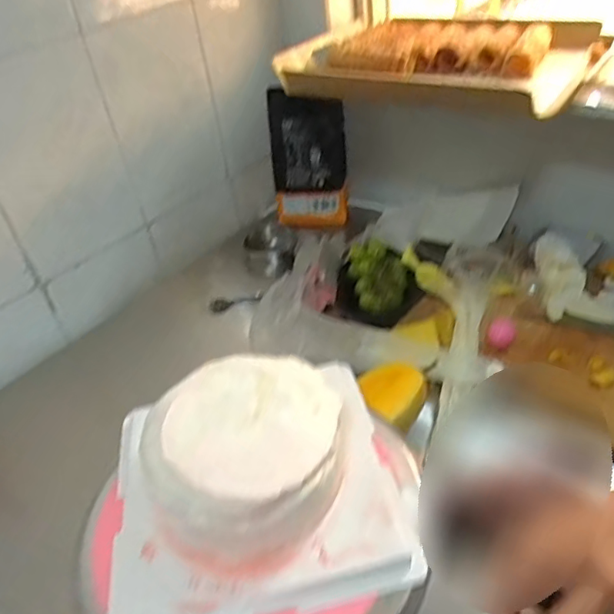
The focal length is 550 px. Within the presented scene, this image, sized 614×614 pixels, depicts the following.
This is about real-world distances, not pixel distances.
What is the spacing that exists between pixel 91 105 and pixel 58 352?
377 millimetres

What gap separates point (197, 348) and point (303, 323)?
13.27 inches

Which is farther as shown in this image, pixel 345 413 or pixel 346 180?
pixel 346 180

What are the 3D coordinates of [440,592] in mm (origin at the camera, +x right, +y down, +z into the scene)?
(122, 261, 504)

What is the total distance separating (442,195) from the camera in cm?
94.5

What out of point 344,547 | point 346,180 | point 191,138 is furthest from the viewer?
point 346,180

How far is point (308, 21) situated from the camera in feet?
3.13

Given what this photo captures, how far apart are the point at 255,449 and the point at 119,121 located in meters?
0.63

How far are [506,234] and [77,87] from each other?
0.65 m

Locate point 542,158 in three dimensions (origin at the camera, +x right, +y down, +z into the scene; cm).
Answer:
(36.1, -22.8, 84.2)

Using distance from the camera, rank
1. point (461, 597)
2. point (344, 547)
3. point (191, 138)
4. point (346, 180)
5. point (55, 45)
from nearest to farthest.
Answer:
point (344, 547)
point (461, 597)
point (55, 45)
point (191, 138)
point (346, 180)

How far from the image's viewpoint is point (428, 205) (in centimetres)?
96.3

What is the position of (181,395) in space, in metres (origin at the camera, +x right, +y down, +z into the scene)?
(-0.102, 0.072, 0.445)

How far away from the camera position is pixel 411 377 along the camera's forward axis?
25.06 inches

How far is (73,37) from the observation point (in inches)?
29.13

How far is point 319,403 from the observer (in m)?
0.42

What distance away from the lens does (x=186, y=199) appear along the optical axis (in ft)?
3.14

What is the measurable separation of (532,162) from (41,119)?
721 mm

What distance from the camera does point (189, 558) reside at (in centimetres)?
41.6

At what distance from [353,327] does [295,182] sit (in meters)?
0.40

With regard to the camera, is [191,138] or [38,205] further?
[191,138]

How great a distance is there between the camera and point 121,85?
81.4 centimetres

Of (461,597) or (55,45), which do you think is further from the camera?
(55,45)
